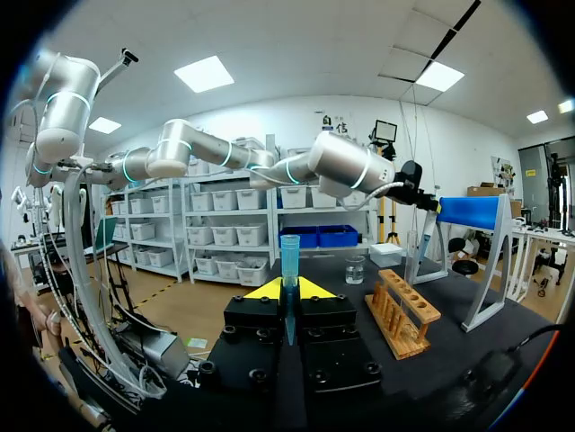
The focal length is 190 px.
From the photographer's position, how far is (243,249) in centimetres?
207.2

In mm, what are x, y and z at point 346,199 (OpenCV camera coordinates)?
(575, -111, 1923)

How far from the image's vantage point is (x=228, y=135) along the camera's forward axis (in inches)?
103.15

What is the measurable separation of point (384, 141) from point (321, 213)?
125.6 centimetres

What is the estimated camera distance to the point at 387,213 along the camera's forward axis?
238.4cm

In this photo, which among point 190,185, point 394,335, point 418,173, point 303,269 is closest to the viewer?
point 394,335

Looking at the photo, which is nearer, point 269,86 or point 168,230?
point 269,86

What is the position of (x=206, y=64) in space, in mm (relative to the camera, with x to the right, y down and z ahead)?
(-952, -1627, 1496)

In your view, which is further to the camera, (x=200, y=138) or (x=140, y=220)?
(x=140, y=220)

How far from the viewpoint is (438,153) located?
2.317 metres

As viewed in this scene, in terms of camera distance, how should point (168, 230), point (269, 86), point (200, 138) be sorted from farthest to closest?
point (168, 230)
point (269, 86)
point (200, 138)

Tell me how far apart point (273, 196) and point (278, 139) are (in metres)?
0.984

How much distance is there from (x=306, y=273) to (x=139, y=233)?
113.45 inches

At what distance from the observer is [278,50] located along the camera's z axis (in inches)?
59.46

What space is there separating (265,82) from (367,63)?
1359 mm

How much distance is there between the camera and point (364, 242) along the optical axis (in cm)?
201.8

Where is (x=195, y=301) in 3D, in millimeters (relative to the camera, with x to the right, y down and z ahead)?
(-1041, 998, 1696)

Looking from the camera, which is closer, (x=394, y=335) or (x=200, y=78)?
(x=394, y=335)

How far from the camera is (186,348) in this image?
0.954m

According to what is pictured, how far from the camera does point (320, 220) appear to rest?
254.4 cm

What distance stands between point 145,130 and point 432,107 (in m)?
5.520

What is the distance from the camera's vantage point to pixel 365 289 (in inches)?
19.96

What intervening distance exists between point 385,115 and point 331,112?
858 mm
